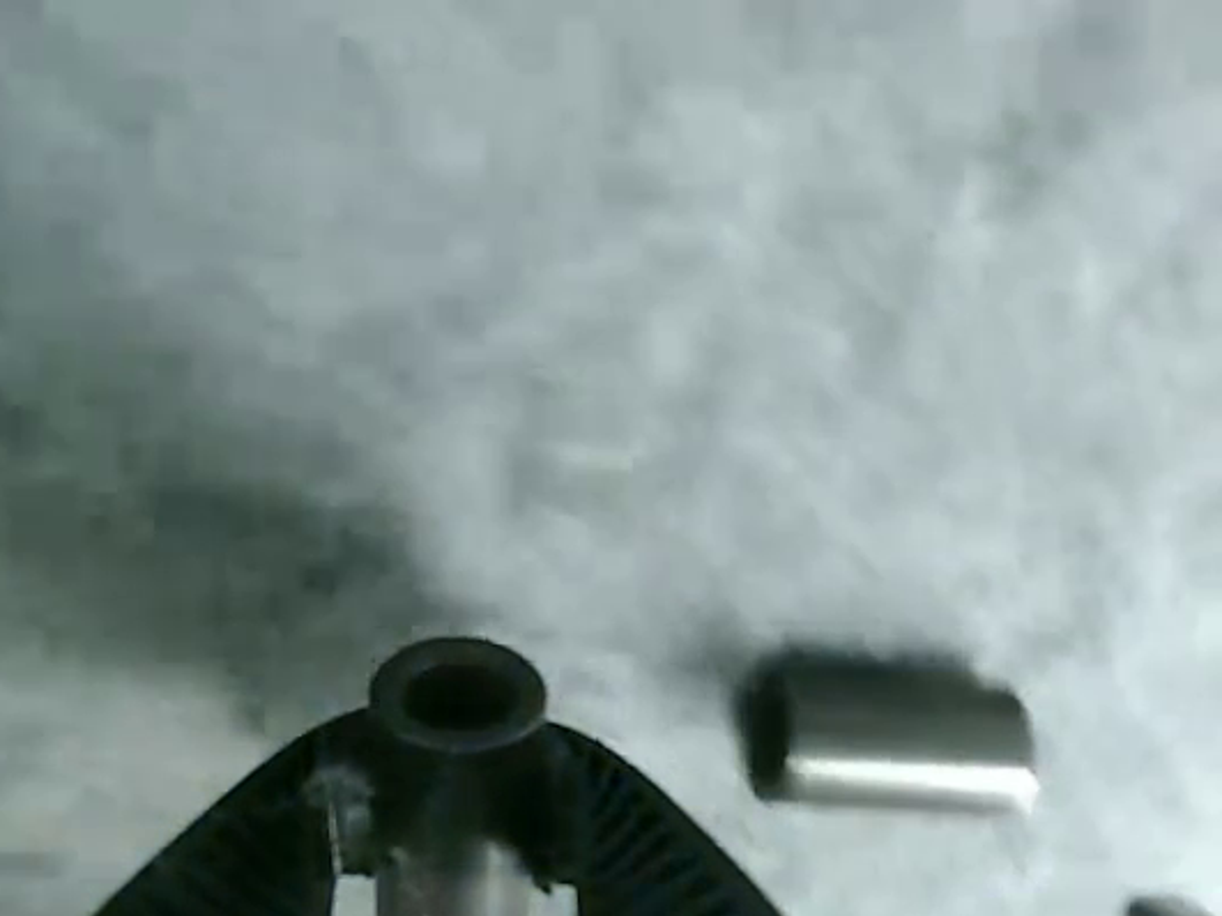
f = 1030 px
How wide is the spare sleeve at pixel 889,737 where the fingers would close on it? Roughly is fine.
Around 2 cm
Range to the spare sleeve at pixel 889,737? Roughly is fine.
Around 13 cm
